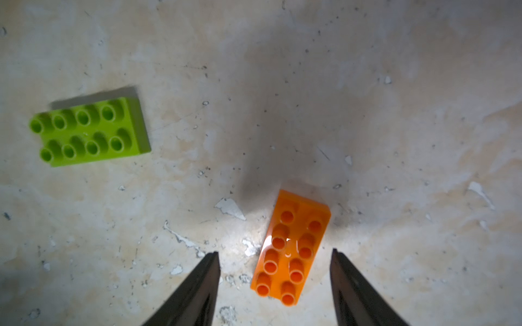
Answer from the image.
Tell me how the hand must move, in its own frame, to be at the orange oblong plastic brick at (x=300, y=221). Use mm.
right by 18 mm, up by 12 mm, forward by 17 mm
